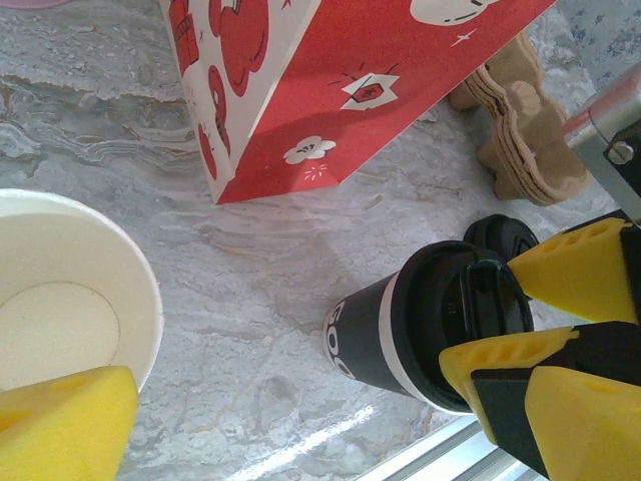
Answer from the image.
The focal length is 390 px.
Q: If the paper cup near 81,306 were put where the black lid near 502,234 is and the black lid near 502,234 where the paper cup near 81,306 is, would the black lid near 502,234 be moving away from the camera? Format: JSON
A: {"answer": "no"}
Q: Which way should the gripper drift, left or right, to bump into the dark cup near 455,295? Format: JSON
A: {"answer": "right"}
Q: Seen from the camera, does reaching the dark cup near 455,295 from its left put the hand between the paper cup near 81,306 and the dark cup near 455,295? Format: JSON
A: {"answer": "yes"}
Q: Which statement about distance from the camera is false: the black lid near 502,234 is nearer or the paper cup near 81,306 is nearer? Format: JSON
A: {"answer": "the black lid is nearer"}
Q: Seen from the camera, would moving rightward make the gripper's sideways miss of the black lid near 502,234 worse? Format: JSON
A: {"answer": "no"}
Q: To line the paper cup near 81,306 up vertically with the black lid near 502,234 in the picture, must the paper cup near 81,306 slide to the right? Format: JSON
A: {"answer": "yes"}
